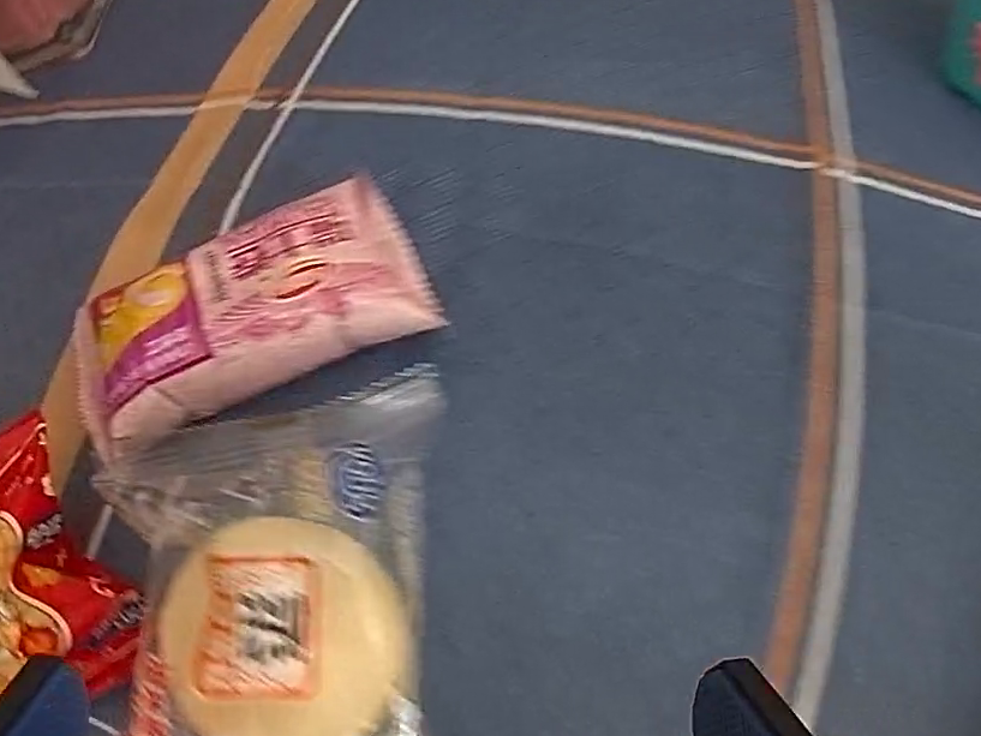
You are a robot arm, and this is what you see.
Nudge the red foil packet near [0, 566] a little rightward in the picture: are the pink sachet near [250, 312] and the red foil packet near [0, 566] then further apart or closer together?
closer together
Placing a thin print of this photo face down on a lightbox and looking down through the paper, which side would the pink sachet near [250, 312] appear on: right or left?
right
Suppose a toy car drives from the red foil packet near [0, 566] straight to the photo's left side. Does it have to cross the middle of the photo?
no
